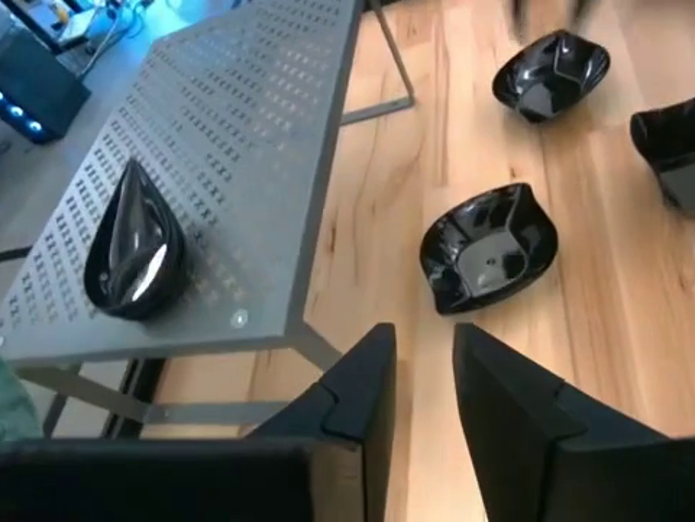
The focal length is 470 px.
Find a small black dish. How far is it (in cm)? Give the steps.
Location: (488, 248)
Edge pixels: (425, 273), (550, 223)
Size in the image = sqrt((550 - 425)**2 + (273 - 223)**2) = 135 px
Physical size ~ 8.8 cm
Depth = focal length * physical size / size in the image = 470 * 8.8 / 135 = 30.6 cm
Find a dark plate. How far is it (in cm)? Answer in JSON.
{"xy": [549, 77], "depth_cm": 38.0}
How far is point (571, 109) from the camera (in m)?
0.381
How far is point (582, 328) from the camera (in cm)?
28.4
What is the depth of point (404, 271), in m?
0.356
